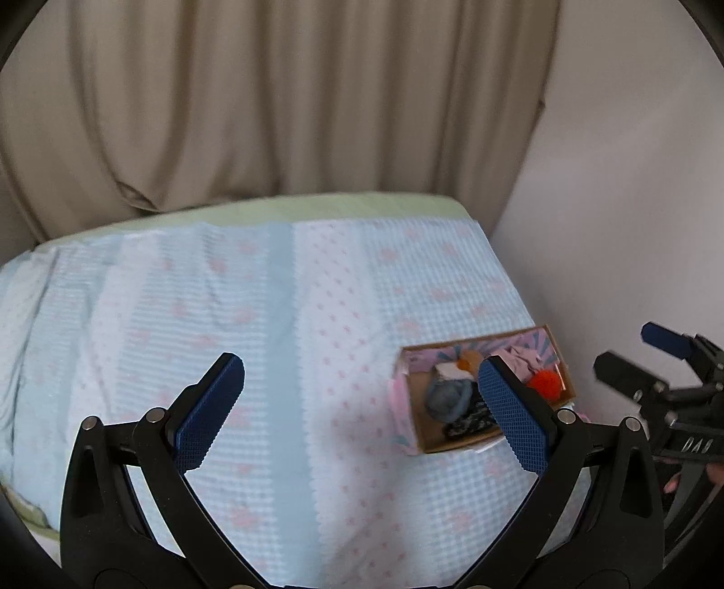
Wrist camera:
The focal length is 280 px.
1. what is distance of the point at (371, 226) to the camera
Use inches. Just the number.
29.7
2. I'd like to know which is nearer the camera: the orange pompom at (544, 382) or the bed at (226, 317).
orange pompom
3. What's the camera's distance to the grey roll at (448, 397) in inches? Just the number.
16.6
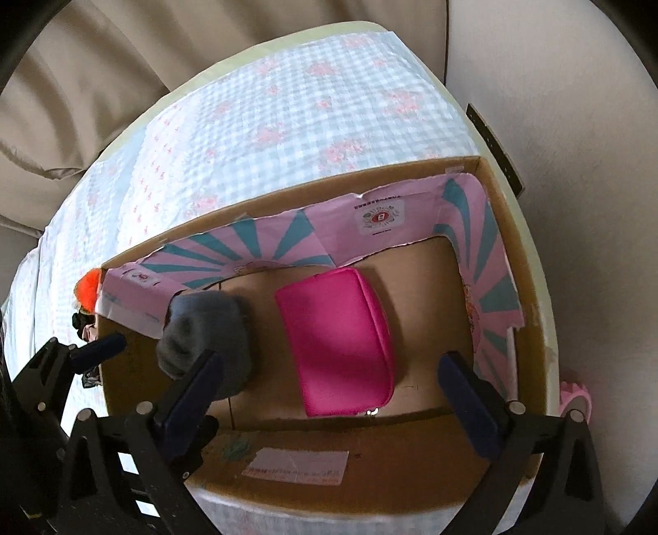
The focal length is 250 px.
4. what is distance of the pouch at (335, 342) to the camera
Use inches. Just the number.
6.2
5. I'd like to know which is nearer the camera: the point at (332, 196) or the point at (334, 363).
point at (332, 196)
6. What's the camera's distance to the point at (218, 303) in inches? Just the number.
7.0
